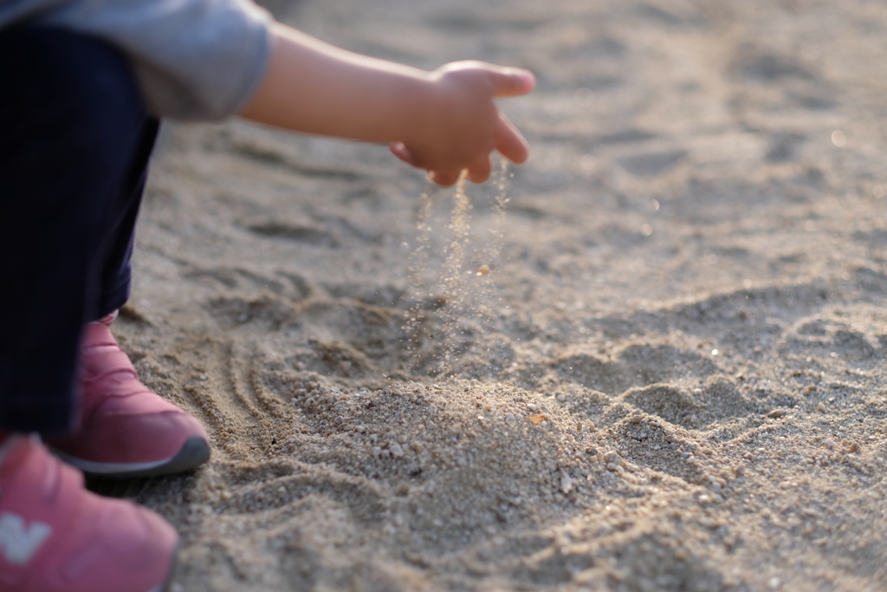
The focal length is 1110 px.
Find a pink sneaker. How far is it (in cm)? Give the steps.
Pixel: (126, 419)
Opposite edges: (81, 345), (172, 471)
Apparent span = √((172 - 81)² + (471 - 345)²) = 155 px
True span ≈ 9.6 cm
Depth = focal length × true span / apparent span = 1110 × 9.6 / 155 = 68.7 cm
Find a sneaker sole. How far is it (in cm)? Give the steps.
Pixel: (146, 470)
Opposite edges: (56, 455), (209, 457)
Apparent span = √((209 - 56)² + (457 - 455)²) = 153 px
True span ≈ 9.4 cm
Depth = focal length × true span / apparent span = 1110 × 9.4 / 153 = 68.2 cm
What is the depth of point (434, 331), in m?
0.89
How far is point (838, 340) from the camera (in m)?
0.86
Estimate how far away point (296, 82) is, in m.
0.60
